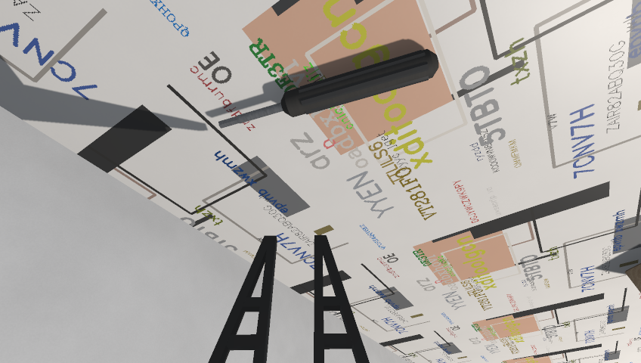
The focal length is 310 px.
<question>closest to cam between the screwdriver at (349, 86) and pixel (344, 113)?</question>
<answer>the screwdriver at (349, 86)</answer>
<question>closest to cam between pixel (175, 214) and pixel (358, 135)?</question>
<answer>pixel (358, 135)</answer>
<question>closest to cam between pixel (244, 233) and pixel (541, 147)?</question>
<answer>pixel (541, 147)</answer>
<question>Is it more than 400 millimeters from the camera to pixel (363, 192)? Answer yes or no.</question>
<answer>no</answer>
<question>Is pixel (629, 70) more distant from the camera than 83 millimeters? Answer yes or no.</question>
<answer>yes</answer>
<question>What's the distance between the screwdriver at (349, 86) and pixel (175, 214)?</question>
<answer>about 148 millimeters</answer>
